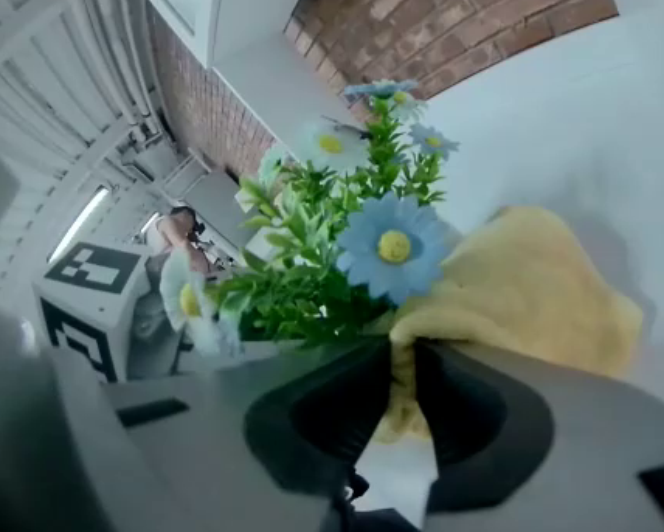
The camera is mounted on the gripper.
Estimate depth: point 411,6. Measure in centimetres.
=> 30.8 centimetres
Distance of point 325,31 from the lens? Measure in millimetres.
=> 502 millimetres
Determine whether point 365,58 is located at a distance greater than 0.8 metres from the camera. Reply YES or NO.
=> NO
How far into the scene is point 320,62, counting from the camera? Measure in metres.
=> 0.618 metres
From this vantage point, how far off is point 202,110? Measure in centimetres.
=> 163.3 centimetres
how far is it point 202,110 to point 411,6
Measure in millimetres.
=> 1929 millimetres
